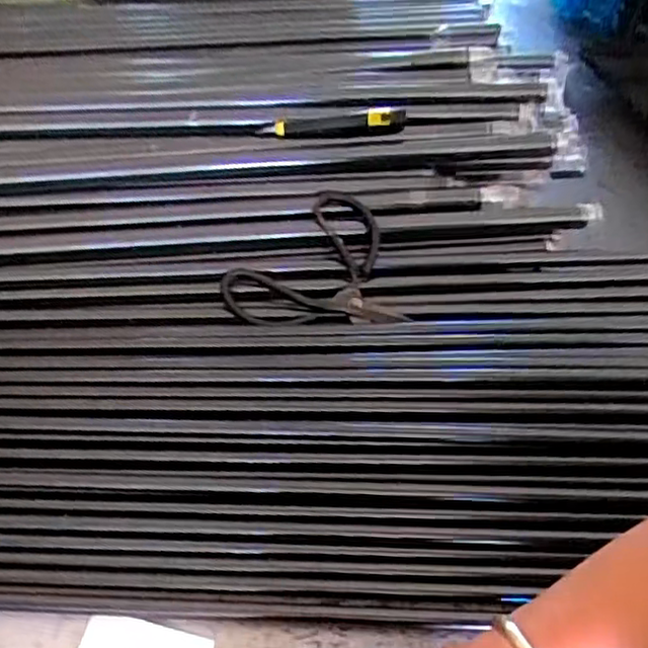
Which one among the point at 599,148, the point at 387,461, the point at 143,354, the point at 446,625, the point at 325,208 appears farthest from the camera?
the point at 599,148

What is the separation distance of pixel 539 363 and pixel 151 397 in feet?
0.988

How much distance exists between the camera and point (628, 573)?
0.359m

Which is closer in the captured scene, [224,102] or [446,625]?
[446,625]

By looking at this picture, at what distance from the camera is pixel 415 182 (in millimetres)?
711

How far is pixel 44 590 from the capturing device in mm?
432

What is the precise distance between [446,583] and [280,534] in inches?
4.48

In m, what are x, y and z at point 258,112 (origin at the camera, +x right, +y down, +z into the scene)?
(-0.070, -0.226, 0.736)

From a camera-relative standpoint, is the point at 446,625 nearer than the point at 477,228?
Yes

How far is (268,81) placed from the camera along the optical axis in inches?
30.98

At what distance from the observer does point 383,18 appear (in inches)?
38.42

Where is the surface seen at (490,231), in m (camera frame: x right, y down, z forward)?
(0.166, -0.092, 0.688)

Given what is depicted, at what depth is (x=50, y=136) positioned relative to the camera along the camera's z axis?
27.65 inches

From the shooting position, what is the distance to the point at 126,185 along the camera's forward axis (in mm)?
676

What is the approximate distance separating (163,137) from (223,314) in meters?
0.219

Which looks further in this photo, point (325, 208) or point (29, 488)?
point (325, 208)

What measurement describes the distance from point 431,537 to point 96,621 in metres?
0.224

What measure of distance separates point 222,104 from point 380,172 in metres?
0.187

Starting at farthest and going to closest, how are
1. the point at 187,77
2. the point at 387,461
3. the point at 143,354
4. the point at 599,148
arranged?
the point at 599,148, the point at 187,77, the point at 143,354, the point at 387,461

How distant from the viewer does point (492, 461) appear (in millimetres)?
491

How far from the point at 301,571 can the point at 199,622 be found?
7.2 centimetres

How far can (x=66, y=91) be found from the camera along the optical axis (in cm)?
74.1

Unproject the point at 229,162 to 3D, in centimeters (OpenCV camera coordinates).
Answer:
(-9.6, -16.3, 69.3)
